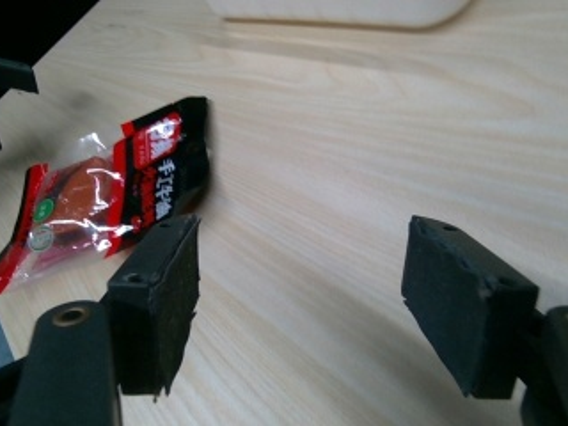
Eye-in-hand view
What's the straight distance from pixel [441, 63] over to the packet seen at [102, 199]? Tell me briefly. -> Around 0.205 m.
Check if pixel [441, 63] is closer to camera than the packet seen at [102, 199]. -> yes
how far away is pixel [240, 22] from the camera in this shot
Answer in a sentence. -> I'd estimate 0.313 m.
Pixel [283, 247] from pixel [430, 244], distance? Tell me briefly. -> Approximately 0.095 m.
From the camera, how far is pixel [458, 220]? Answer in a sentence. -> Pixel [458, 220] sits about 0.150 m away.
Calculate the distance from pixel [458, 220] to pixel [240, 22]. Tell me briefly. -> Around 0.250 m, point to point.
Out of pixel [295, 146] and pixel [283, 247], which is closer in? Answer in a sentence. -> The nearer one is pixel [283, 247].
Length of the straight line joining pixel [295, 146] and pixel [316, 251]? Tell me briefly. -> About 0.067 m, straight-line.
